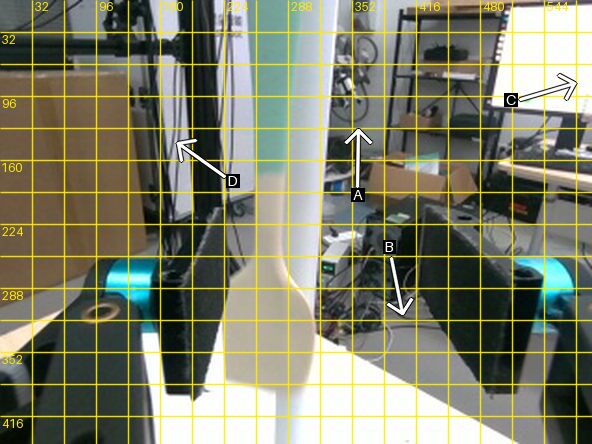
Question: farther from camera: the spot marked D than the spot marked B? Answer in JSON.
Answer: {"value": false}

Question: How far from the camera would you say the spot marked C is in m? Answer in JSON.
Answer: {"value_m": 1.36}

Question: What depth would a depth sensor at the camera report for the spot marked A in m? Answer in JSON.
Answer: {"value_m": 3.46}

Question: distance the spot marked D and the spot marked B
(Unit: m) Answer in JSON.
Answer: {"value_m": 1.16}

